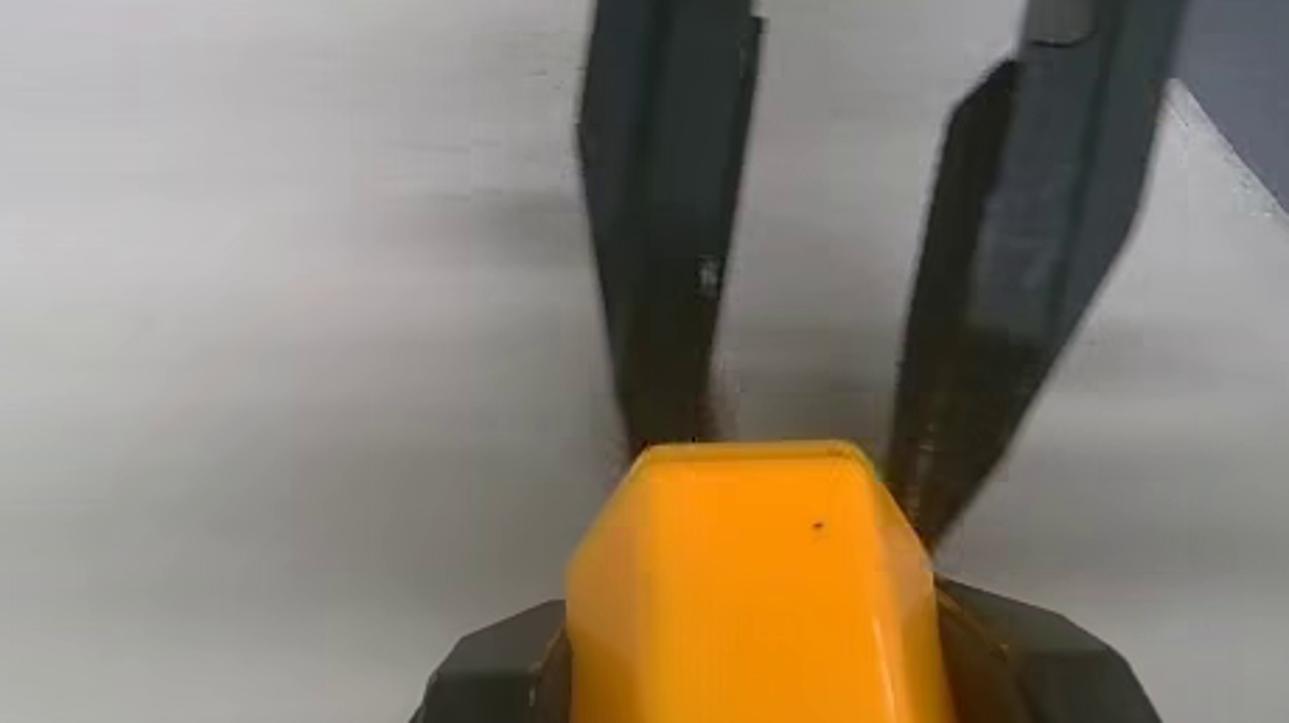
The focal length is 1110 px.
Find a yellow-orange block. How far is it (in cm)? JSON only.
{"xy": [757, 701], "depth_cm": 7.5}
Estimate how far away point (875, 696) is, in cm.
7.4
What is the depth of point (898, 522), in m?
0.089
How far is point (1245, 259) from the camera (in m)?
0.153
